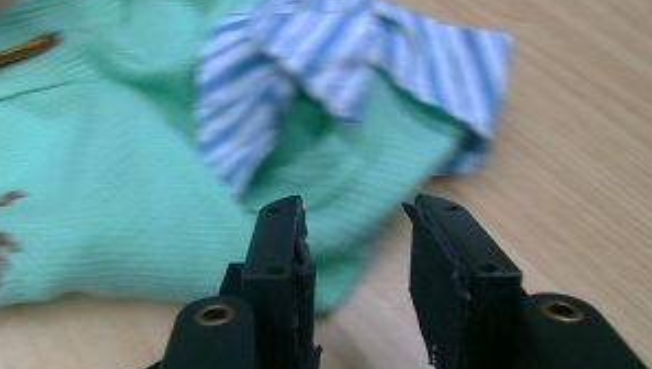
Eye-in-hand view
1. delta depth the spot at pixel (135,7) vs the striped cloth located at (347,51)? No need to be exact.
Roughly 3 centimetres farther from the camera.
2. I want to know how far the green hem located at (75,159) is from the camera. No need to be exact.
The green hem located at (75,159) sits about 14 centimetres away.
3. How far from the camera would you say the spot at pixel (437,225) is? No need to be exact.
9 centimetres, roughly.
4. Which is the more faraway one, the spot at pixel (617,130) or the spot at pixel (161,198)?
The spot at pixel (617,130) is the more distant one.
